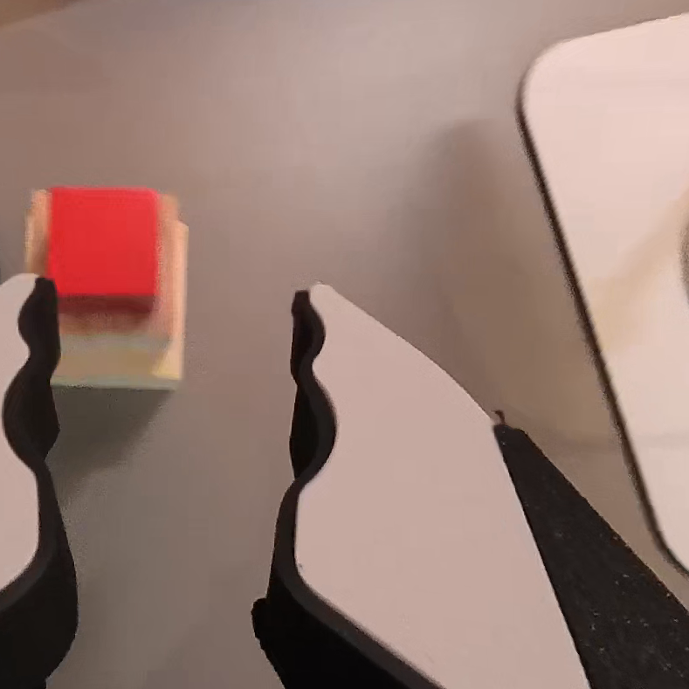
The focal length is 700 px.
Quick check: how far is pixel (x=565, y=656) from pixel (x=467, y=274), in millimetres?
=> 237
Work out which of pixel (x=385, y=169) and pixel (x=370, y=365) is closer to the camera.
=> pixel (x=370, y=365)
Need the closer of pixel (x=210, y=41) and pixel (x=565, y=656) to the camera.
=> pixel (x=565, y=656)
